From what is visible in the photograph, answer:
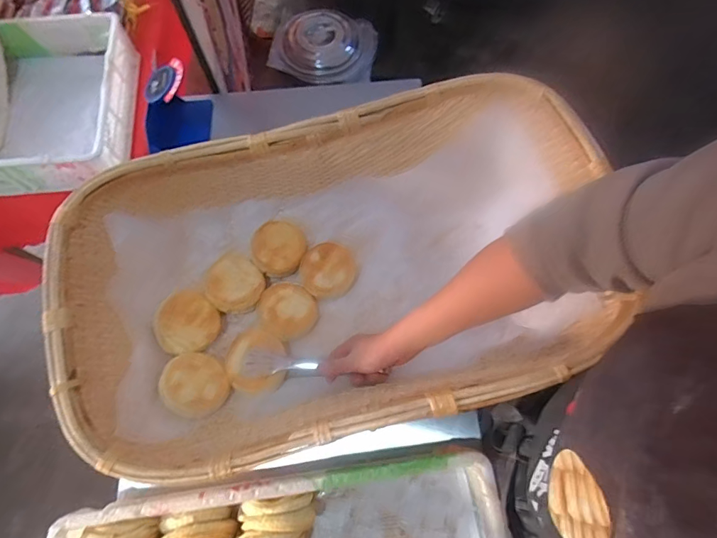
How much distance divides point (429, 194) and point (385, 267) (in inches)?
6.00

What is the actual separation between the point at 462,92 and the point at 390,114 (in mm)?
119

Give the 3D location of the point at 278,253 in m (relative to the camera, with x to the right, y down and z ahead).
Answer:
(-0.147, -0.028, 0.762)

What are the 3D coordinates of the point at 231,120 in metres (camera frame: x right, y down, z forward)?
(-0.318, -0.373, 1.036)

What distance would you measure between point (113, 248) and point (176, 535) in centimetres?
42.4

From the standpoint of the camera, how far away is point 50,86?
1149 mm

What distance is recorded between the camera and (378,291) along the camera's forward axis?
0.75 metres

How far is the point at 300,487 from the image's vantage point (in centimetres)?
55.6

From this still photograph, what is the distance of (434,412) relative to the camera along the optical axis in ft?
1.68

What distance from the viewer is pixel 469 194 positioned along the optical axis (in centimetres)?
73.6

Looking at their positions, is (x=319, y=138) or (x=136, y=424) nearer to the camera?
(x=136, y=424)

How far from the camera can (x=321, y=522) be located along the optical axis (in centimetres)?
64.1

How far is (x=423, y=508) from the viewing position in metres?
0.64

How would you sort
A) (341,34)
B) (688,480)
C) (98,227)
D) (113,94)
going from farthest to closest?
(341,34) → (113,94) → (98,227) → (688,480)

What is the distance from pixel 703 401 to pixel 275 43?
1.67 m

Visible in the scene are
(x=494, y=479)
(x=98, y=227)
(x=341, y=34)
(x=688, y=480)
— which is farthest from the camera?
(x=341, y=34)

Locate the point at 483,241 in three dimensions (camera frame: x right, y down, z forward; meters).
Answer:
(0.225, -0.049, 0.744)

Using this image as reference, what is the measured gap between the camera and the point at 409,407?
0.52m

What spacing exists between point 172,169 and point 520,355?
63.4 centimetres

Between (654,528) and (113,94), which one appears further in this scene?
(113,94)

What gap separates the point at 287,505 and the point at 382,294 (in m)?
0.36

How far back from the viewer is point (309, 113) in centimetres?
103.5
